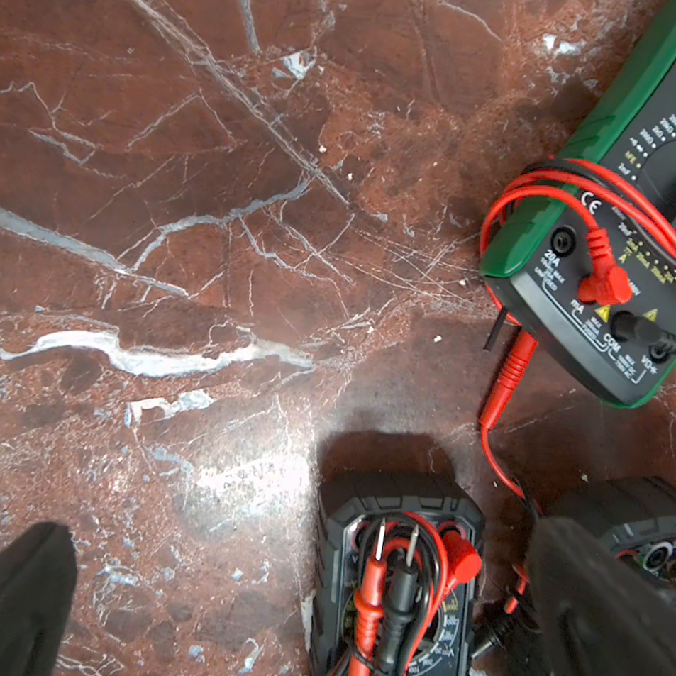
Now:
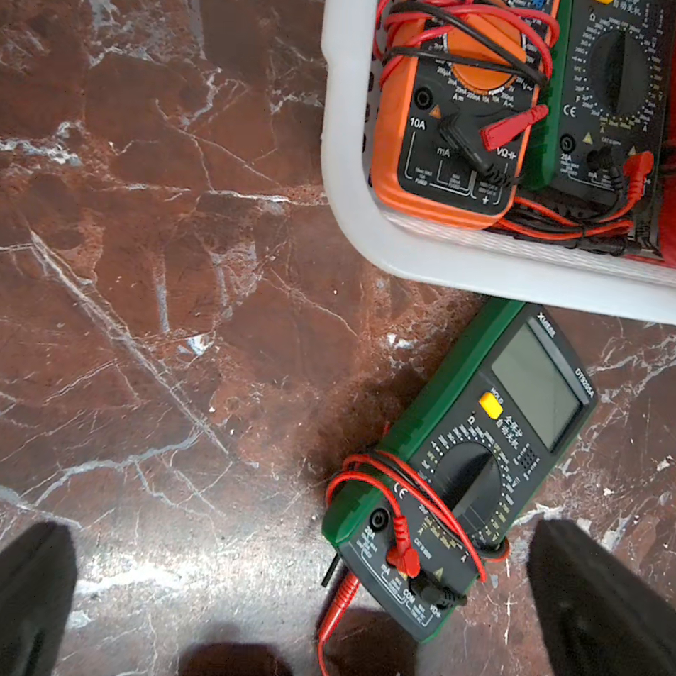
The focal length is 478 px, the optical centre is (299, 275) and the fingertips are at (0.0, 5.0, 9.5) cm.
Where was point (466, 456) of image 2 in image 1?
out of view
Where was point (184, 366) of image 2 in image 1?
[283, 94]
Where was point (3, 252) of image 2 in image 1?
out of view
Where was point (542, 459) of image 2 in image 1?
out of view
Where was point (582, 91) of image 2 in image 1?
out of view
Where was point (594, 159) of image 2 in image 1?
out of view
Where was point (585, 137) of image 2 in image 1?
out of view
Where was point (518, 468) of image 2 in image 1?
out of view
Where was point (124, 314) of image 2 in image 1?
[203, 31]
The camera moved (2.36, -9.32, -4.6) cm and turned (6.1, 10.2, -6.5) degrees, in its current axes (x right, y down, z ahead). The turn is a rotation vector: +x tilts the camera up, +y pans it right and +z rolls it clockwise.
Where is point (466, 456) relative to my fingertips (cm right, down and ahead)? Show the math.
Match in image 1: out of view, so can't triangulate
Depth by eye ≈ 24.7 cm
Right of the camera ≈ 8.6 cm
Down from the camera ≈ 8.7 cm
Offset = (right, down, depth) − fingertips = (8.6, 8.7, 24.7) − (0.0, 5.0, 9.5) = (8.6, 3.7, 15.2) cm
Between the fingers? no
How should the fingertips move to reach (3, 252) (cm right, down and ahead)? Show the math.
Match in image 1: out of view, so can't triangulate
Depth by eye ≈ 21.9 cm
Right of the camera = (x − centre x) × depth / focal length = (3 − 299) × 21.9 / 478 = -13.6 cm
Down from the camera = (y − centre y) × depth / focal length = (252 − 275) × 21.9 / 478 = -1.1 cm
Offset = (right, down, depth) − fingertips = (-13.6, -1.1, 21.9) − (0.0, 5.0, 9.5) = (-13.6, -6.1, 12.4) cm
Between the fingers? no
